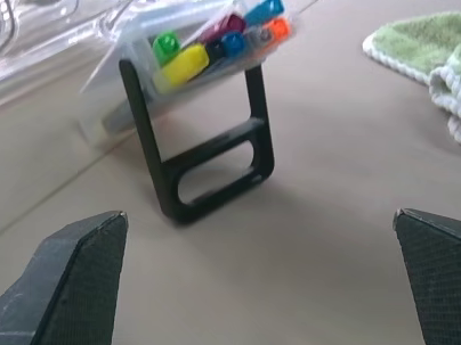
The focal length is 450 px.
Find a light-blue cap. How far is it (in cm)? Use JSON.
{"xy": [265, 10], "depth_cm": 20.4}
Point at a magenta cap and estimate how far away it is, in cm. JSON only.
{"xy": [227, 29], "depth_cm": 20.4}
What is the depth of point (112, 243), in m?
0.091
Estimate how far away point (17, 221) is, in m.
0.257
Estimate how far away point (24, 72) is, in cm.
36.3
